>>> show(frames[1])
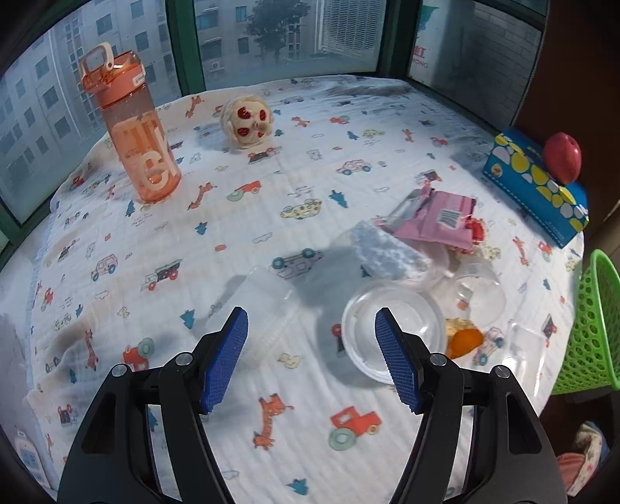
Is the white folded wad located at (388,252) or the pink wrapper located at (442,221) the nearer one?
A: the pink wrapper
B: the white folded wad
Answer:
B
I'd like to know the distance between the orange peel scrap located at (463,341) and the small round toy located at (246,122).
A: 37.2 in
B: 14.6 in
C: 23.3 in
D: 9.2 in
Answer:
B
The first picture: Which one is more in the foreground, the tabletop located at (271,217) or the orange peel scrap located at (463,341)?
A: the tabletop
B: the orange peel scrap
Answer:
B
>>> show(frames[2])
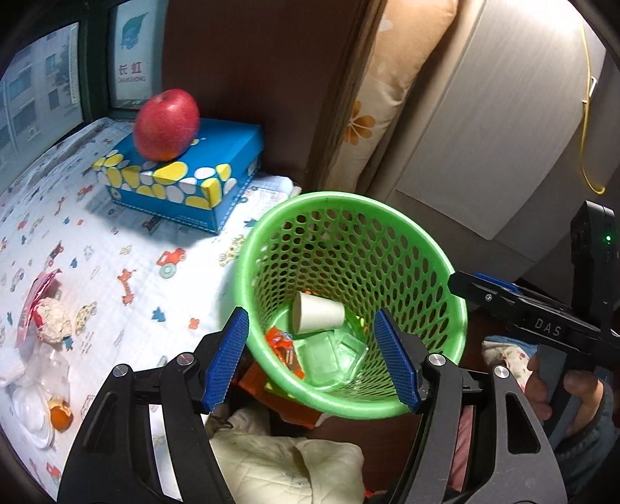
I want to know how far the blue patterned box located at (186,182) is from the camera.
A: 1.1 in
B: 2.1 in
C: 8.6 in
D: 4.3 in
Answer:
C
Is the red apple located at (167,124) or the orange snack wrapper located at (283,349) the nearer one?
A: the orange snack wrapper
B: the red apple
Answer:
B
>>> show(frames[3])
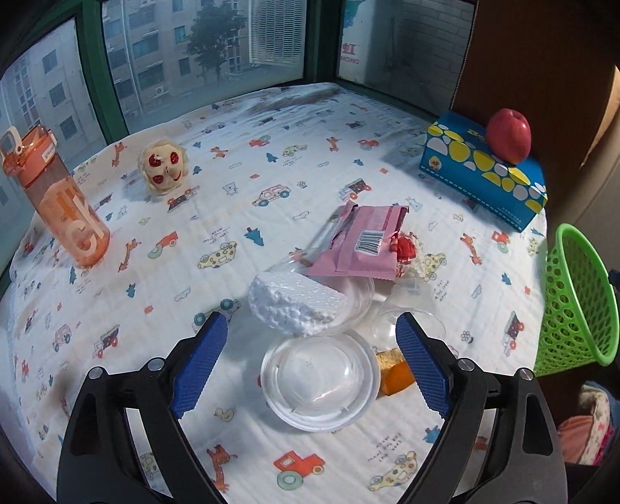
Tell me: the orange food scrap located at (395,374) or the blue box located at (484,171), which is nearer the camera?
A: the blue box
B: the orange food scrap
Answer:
B
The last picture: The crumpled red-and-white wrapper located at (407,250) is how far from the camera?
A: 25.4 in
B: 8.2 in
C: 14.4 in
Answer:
B
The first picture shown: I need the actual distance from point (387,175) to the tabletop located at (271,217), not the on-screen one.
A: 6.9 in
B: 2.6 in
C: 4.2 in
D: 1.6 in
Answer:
A
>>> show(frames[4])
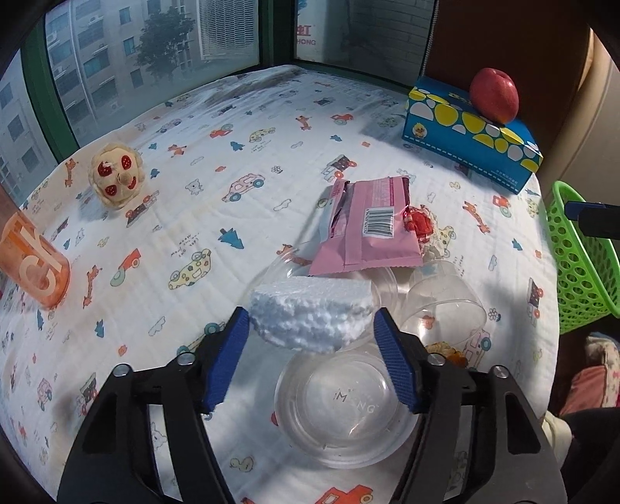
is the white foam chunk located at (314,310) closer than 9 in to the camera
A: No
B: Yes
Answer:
B
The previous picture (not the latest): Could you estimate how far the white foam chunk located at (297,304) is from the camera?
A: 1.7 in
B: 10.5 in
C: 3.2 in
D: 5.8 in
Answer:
D
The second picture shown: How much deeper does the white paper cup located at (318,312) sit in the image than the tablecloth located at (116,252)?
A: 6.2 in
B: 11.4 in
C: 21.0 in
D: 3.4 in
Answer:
A
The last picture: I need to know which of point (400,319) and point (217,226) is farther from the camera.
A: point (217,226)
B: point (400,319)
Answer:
A
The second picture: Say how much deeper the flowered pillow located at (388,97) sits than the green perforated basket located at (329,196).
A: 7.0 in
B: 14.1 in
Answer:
A
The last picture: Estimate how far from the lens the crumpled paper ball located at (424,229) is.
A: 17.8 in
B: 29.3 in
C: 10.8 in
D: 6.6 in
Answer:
D
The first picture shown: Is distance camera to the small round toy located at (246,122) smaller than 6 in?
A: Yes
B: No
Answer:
B
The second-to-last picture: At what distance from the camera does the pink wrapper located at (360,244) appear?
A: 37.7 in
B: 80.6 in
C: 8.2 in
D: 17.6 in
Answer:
C
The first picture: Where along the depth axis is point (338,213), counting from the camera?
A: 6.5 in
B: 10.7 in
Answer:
B
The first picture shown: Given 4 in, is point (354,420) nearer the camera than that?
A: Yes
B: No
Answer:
B
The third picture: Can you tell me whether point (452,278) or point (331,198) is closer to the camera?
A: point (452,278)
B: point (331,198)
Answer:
A
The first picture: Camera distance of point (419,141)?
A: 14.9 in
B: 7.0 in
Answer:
A
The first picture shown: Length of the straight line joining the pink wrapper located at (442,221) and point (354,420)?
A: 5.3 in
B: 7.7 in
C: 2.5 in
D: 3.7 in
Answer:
B
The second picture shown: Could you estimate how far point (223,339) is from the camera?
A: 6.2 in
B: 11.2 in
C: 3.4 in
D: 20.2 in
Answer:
C
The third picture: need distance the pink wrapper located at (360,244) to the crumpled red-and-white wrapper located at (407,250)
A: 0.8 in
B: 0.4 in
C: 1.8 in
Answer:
C
